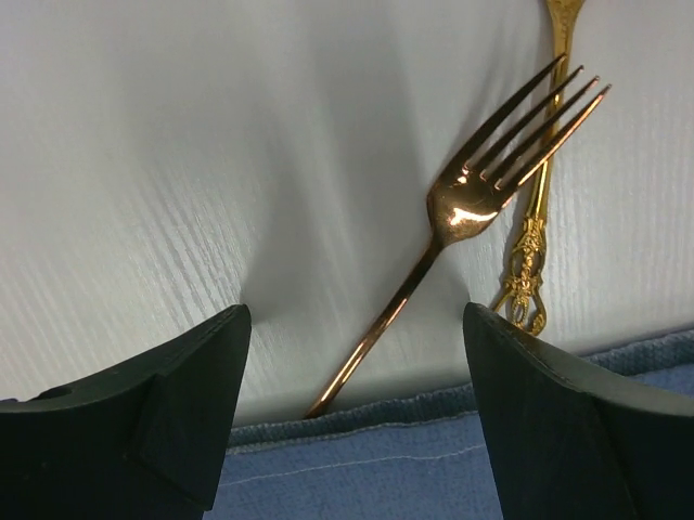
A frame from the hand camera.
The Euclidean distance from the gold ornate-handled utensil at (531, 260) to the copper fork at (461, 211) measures 2.9 centimetres.
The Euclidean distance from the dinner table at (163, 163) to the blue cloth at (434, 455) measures 14.2 centimetres.
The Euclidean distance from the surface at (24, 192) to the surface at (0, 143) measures 1.5 centimetres.
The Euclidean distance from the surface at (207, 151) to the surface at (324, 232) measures 4.3 centimetres.
